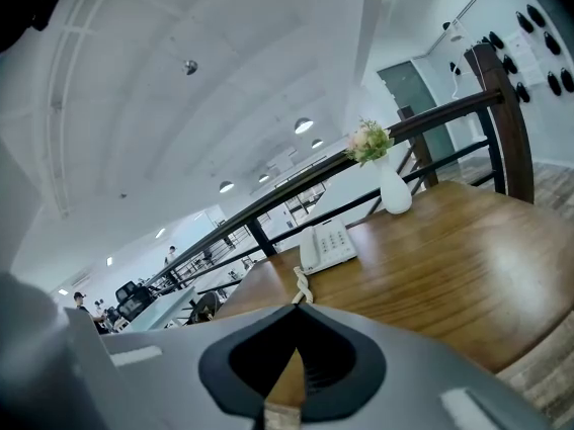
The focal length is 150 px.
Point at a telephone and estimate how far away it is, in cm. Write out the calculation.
Location: (326, 245)
Edge pixels: (301, 254), (348, 235)
Size in the image = sqrt((348 - 301)**2 + (254 - 235)**2) = 51 px
True size ~ 16.6 cm
Depth = focal length * true size / size in the image = 150 * 16.6 / 51 = 48.8 cm
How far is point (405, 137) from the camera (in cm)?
53.5
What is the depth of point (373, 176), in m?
2.01
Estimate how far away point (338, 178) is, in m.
2.19
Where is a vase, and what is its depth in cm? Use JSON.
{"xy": [396, 194], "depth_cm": 50.3}
